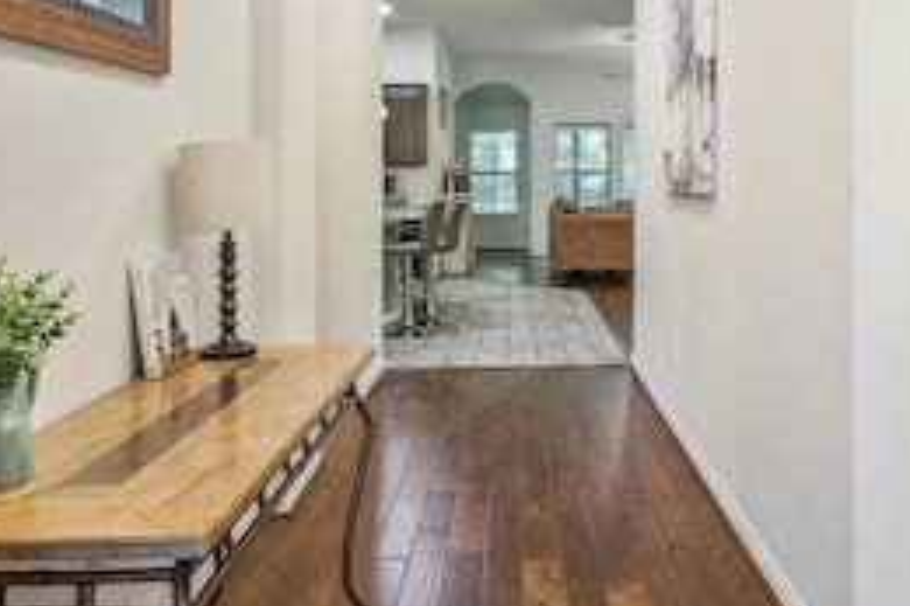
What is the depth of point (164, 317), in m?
2.342
